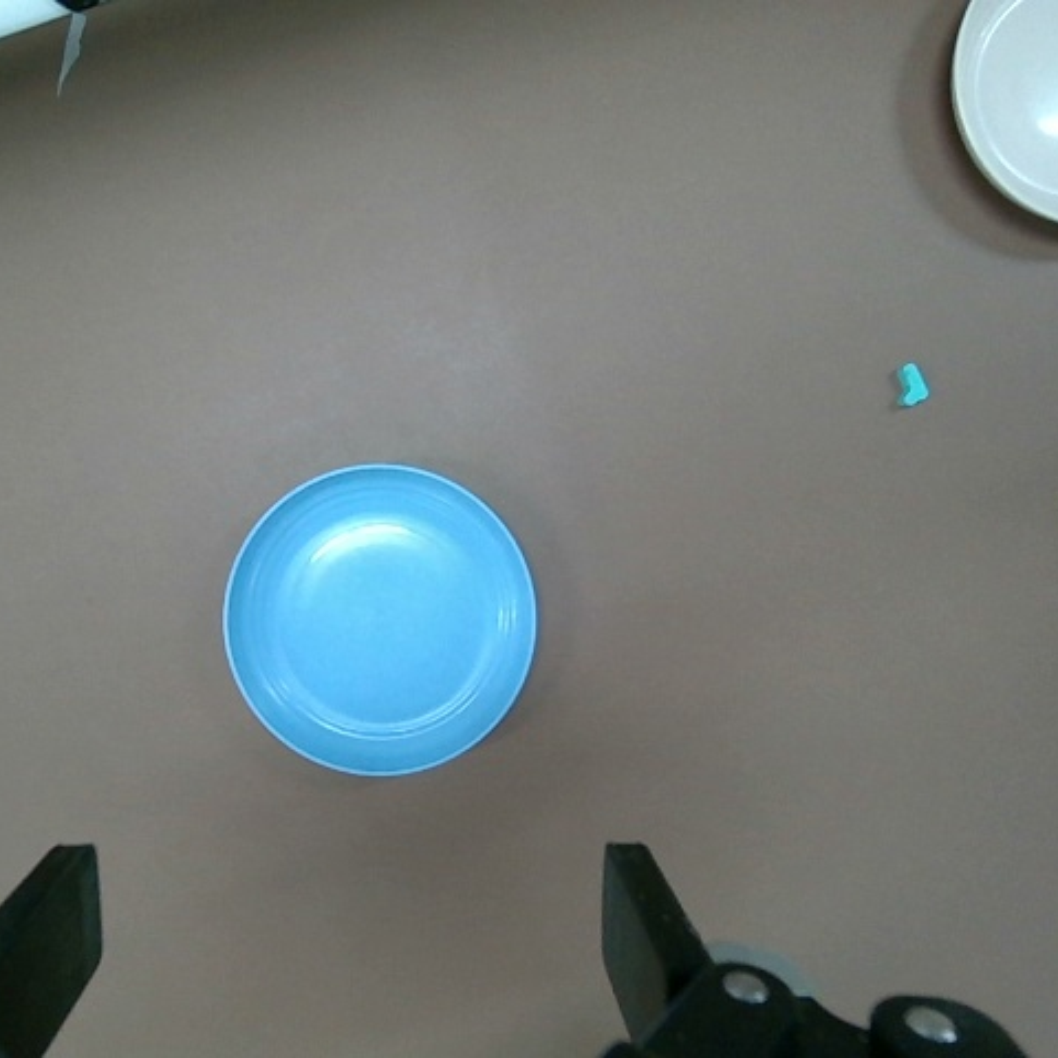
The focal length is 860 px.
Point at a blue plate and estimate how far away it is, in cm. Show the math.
Position in the image: (380, 620)
Edges: (223, 620), (536, 620)
Apparent size = 536 - 223 = 313 px
Physical size: about 19.8 cm
Depth = focal length * physical size / apparent size = 860 * 19.8 / 313 = 54.4 cm
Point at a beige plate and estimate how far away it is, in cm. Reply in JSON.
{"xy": [1041, 100], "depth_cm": 54.6}
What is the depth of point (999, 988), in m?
0.567
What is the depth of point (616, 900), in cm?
14.1
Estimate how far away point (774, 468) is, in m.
0.560
